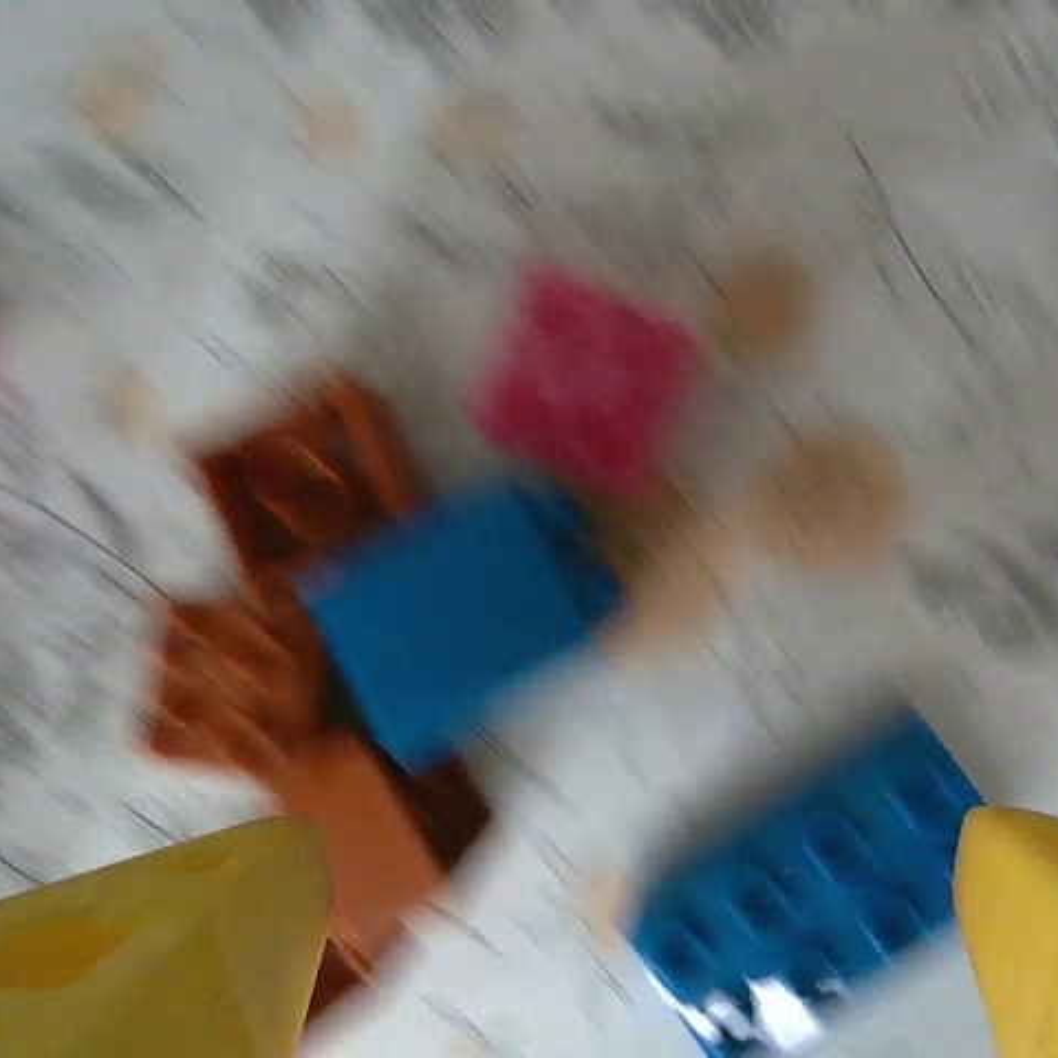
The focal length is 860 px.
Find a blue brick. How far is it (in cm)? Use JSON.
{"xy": [814, 882], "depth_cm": 14.2}
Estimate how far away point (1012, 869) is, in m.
0.081
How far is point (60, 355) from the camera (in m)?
0.177
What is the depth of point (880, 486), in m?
0.161
